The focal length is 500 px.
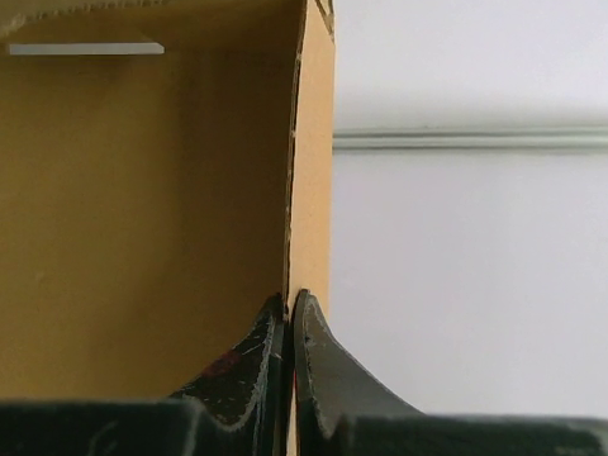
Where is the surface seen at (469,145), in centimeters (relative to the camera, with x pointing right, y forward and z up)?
(25.2, 75.8, 12.6)

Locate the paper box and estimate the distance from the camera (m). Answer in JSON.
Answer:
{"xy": [88, 219], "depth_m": 0.188}

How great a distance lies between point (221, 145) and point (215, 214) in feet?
0.084

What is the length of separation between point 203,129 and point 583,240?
0.619m

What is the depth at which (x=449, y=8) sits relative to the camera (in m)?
0.594

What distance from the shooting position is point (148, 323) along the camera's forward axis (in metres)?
0.186

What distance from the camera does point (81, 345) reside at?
18.8cm

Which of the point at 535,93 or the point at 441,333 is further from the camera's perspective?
the point at 535,93

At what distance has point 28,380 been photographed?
0.191 metres

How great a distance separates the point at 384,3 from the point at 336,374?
60.2 cm

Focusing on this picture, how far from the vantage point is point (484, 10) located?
23.13 inches

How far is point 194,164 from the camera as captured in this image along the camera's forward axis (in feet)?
0.600

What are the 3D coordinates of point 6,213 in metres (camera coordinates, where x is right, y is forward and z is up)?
(-0.115, 0.190, 0.006)

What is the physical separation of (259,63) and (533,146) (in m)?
0.661

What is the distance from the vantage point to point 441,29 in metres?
0.623

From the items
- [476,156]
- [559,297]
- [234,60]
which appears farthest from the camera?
[476,156]

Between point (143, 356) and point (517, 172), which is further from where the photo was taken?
point (517, 172)

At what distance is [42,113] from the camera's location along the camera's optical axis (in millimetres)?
187
